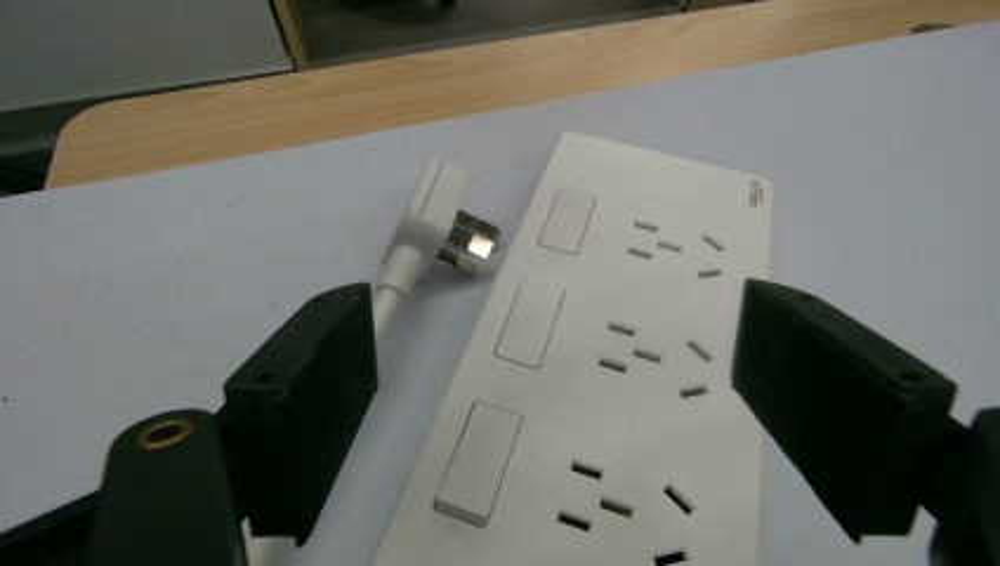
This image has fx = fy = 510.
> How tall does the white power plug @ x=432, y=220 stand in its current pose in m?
0.034 m.
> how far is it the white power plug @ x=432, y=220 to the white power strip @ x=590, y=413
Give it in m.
0.080 m.
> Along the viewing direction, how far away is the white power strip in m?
0.139 m.
